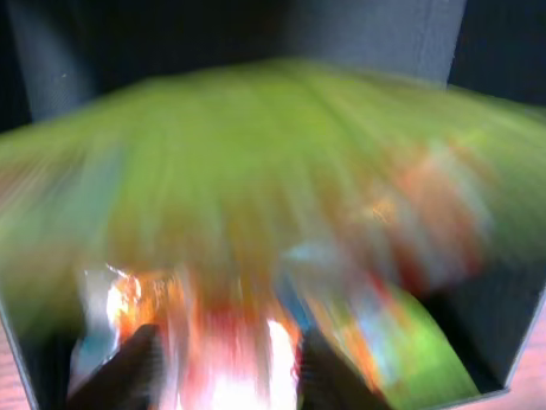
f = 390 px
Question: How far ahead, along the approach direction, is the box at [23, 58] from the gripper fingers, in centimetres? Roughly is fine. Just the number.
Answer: 8

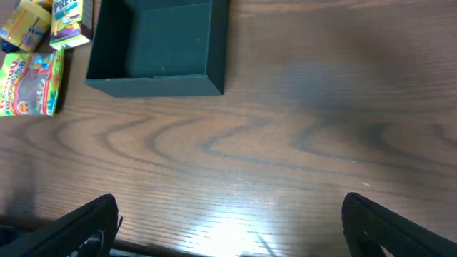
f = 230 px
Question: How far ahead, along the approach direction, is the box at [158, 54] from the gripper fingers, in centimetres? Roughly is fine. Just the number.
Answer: 36

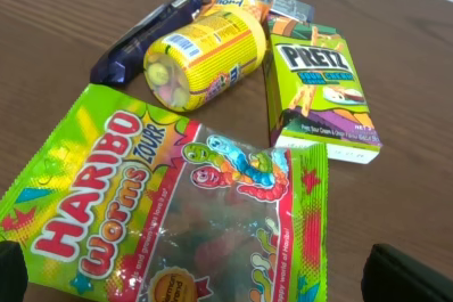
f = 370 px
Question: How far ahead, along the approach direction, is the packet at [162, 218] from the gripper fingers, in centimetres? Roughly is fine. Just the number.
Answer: 9

